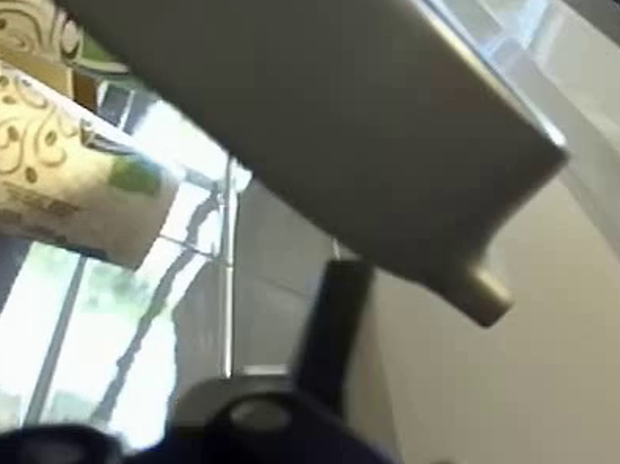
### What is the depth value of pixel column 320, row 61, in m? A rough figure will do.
around 0.15 metres

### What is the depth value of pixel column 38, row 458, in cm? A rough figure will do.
around 11 centimetres

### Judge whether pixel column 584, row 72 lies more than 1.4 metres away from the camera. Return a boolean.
false

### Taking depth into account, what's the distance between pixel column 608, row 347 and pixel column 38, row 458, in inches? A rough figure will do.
around 18 inches

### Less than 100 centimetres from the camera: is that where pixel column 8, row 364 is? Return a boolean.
true

